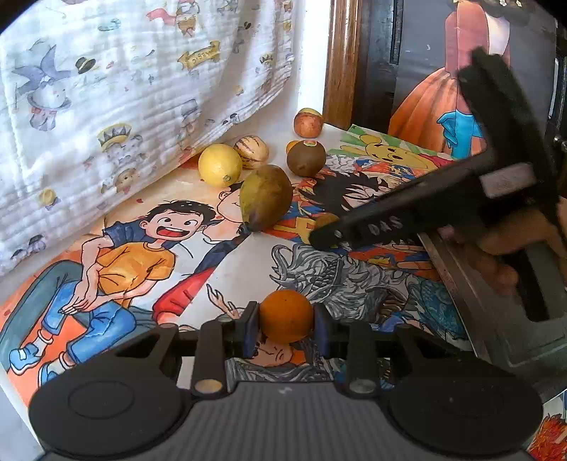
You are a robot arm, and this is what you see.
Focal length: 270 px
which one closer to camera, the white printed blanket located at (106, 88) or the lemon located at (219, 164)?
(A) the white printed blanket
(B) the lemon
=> A
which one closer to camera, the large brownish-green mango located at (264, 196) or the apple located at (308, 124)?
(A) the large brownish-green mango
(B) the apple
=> A
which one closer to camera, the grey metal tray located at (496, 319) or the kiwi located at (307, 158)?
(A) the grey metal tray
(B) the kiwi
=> A
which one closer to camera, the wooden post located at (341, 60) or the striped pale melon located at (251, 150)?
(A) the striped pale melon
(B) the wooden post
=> A
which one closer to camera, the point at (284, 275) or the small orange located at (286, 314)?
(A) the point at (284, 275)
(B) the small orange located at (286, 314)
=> B
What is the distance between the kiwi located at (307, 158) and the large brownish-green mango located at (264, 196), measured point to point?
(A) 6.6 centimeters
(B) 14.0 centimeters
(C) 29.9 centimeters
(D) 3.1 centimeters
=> B
